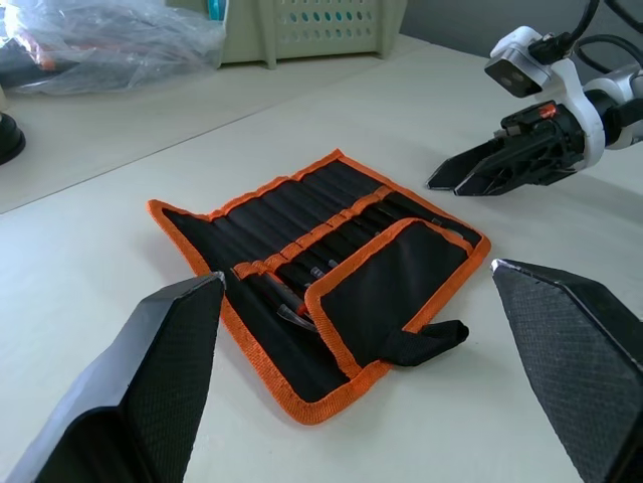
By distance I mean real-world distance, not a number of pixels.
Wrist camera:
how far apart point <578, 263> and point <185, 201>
30.0 cm
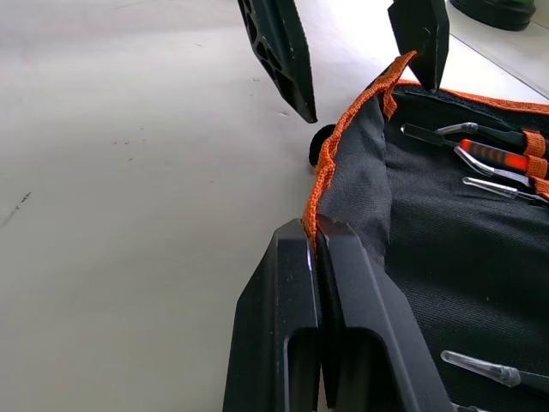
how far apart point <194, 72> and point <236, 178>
9.2 cm
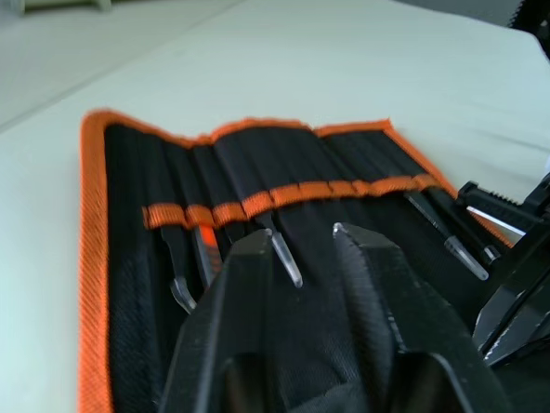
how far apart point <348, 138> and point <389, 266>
18.0 cm
